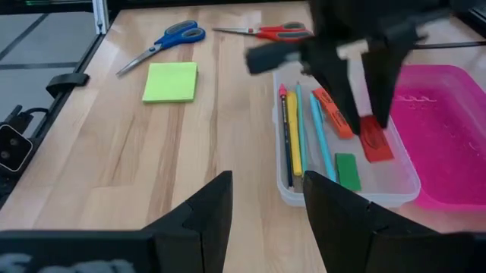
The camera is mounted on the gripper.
As seen from the camera, a string stretched from the gripper to the orange eraser @ (336, 123) would run in which direction, left or right?
(A) right
(B) left

A

To keep clear of the orange eraser @ (336, 123), which way should the gripper head, right or left, from the camera's view?
(A) left
(B) right

A

